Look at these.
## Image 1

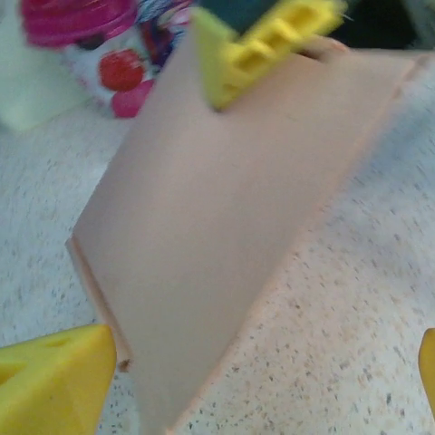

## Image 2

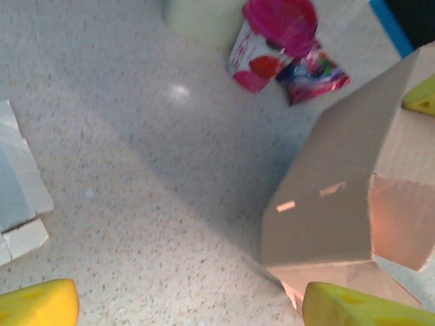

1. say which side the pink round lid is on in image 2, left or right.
Right.
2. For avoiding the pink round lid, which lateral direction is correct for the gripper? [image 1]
Right.
